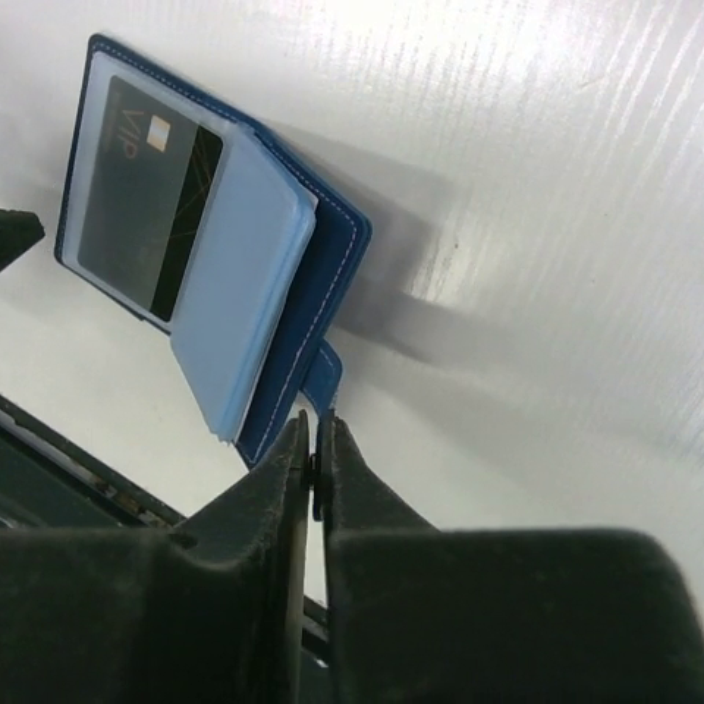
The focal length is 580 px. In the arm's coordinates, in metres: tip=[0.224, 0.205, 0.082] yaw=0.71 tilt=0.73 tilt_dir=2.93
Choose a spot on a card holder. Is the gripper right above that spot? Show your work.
Card holder: at (299, 365)
Spot straight below the gripper: (414, 357)
Error right in the picture: about -0.025 m
Error up in the picture: about 0.005 m
Picture right, in the arm's axes = (cos(yaw), sin(yaw)) = (cos(0.71), sin(0.71)) = (0.758, 0.652)
Picture up, in the arm's axes = (-sin(yaw), cos(yaw)) = (-0.652, 0.758)
Move = error right * picture right + error up * picture up = -0.025 * (0.758, 0.652) + 0.005 * (-0.652, 0.758) = (-0.022, -0.013) m
Goal = tip + move = (0.224, 0.205) + (-0.022, -0.013) = (0.202, 0.192) m
Length of the move = sqrt((-0.022)^2 + (-0.013)^2) = 0.026 m
Lined up (within 0.02 m)? 0.026 >= 0.02, so no
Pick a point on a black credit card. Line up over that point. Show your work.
Black credit card: at (156, 157)
Spot straight below the gripper: (414, 357)
Error right in the picture: about -0.102 m
Error up in the picture: about 0.070 m
Picture right, in the arm's axes = (cos(yaw), sin(yaw)) = (cos(0.71), sin(0.71)) = (0.758, 0.652)
Picture up, in the arm's axes = (-sin(yaw), cos(yaw)) = (-0.652, 0.758)
Move = error right * picture right + error up * picture up = -0.102 * (0.758, 0.652) + 0.070 * (-0.652, 0.758) = (-0.123, -0.013) m
Goal = tip + move = (0.224, 0.205) + (-0.123, -0.013) = (0.101, 0.192) m
Length of the move = sqrt((-0.123)^2 + (-0.013)^2) = 0.124 m
Lined up before moving (within 0.02 m)? 0.124 >= 0.02, so no
